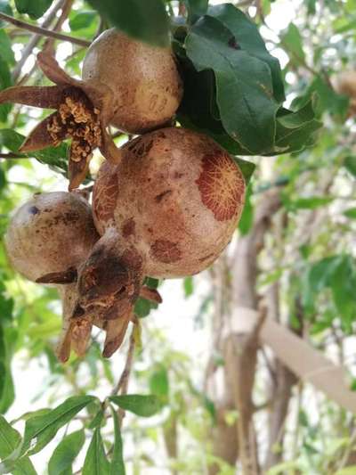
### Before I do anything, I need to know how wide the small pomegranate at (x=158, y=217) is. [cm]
5.3

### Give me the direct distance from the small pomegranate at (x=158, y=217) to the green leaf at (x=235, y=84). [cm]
5.7

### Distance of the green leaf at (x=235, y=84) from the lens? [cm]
35.5

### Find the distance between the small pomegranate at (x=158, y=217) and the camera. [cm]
35.1

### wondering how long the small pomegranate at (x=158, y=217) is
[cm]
7.9

